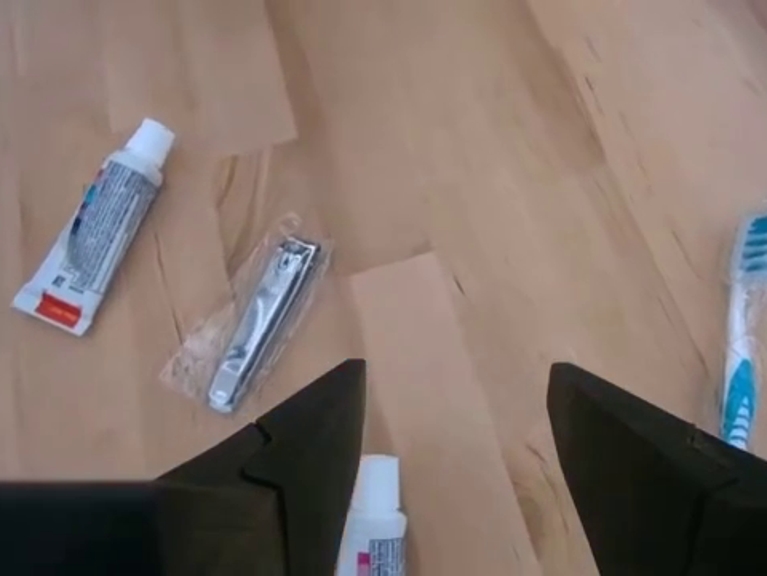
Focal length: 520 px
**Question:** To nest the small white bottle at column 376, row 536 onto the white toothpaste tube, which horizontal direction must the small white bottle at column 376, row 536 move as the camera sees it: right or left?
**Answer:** left

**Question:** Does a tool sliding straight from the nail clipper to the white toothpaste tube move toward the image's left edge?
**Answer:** yes

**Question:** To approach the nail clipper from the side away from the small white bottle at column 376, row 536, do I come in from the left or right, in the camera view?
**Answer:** left

